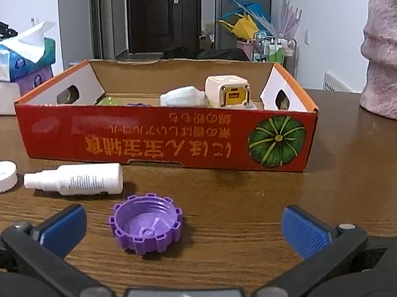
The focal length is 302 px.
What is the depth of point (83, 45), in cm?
306.0
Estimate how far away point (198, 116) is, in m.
0.282
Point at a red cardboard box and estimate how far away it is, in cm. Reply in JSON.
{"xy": [168, 135], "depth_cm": 29.5}
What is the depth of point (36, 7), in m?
2.360
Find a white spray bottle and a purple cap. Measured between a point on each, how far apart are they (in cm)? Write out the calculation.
White spray bottle: at (77, 178), depth ≈ 25.5 cm
Purple cap: at (145, 224), depth ≈ 23.0 cm
Gap across the image ≈ 7.2 cm
Depth gap = 25.5 - 23.0 = 2.5 cm
Total distance = √(gap across the image² + depth gap²) = √(7.2² + 2.5²) = 7.6 cm
